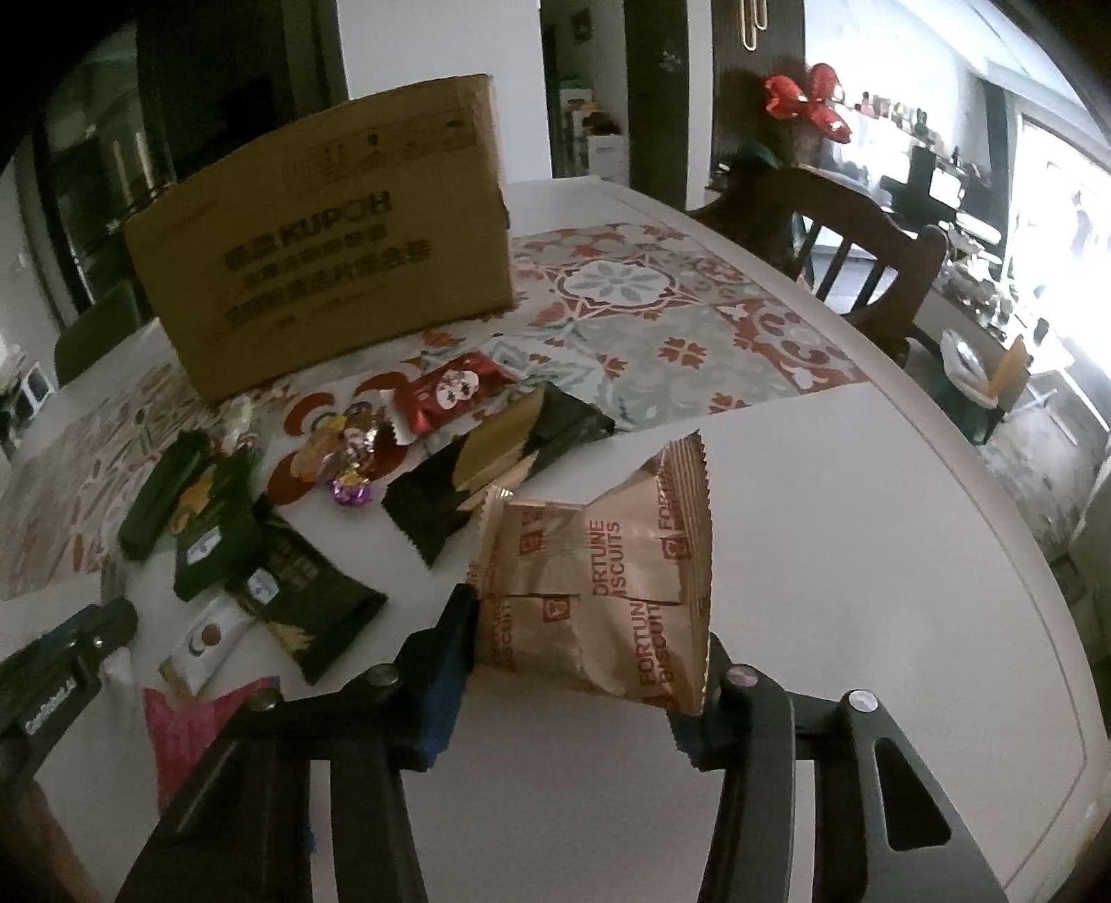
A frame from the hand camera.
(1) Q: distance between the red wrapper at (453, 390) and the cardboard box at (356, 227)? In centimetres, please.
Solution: 11.4 centimetres.
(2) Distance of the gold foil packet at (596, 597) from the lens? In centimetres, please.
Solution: 8.3 centimetres.
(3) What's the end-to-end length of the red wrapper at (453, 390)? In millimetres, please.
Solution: 54 millimetres.
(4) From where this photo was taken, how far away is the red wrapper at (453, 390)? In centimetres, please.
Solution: 18.0 centimetres.
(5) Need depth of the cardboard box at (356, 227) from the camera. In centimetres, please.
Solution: 18.0 centimetres.
